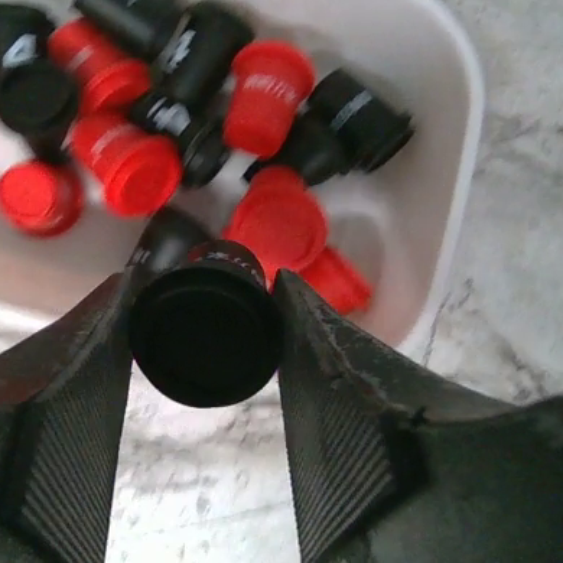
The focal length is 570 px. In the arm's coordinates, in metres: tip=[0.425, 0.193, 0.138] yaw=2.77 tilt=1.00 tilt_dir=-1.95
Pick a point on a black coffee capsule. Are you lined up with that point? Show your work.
Black coffee capsule: at (205, 328)
Where the gripper would land if lowered vertically: (192, 288)
Offset right in the image ≈ 0.004 m
Offset up in the image ≈ -0.009 m
Image right, in the arm's axes = (cos(yaw), sin(yaw)) = (cos(2.77), sin(2.77)) = (-0.932, 0.363)
Image up, in the arm's axes = (-sin(yaw), cos(yaw)) = (-0.363, -0.932)
Move = offset right · image right + offset up · image up = 0.004 · (-0.932, 0.363) + (-0.009) · (-0.363, -0.932) = (0.000, 0.010) m
New position = tip + move = (0.425, 0.193) + (0.000, 0.010) = (0.425, 0.203) m
Length of the move = √(0.000² + 0.010²) = 0.010 m
Lined up (within 0.02 m)? 0.010 < 0.02, so yes
